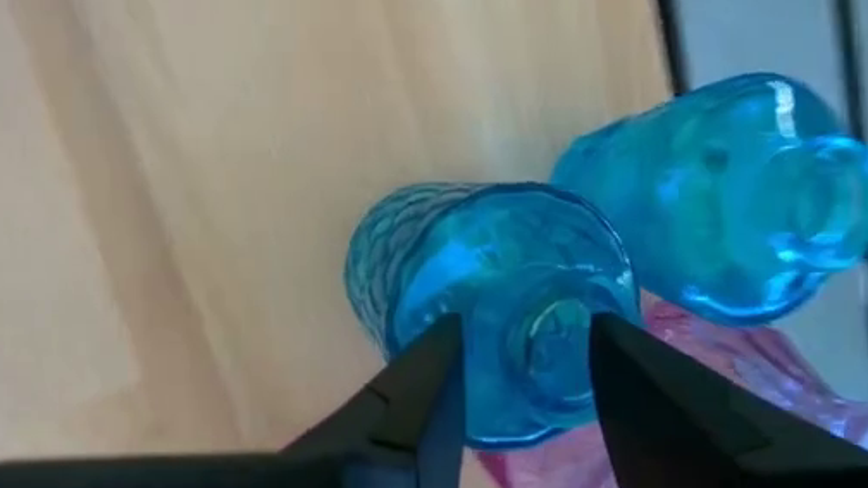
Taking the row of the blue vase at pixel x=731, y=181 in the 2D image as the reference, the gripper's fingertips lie below it.
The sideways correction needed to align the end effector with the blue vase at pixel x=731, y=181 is 5 cm to the right.
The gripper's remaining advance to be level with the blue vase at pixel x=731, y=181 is 4 cm.
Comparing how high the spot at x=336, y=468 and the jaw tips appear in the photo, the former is lower.
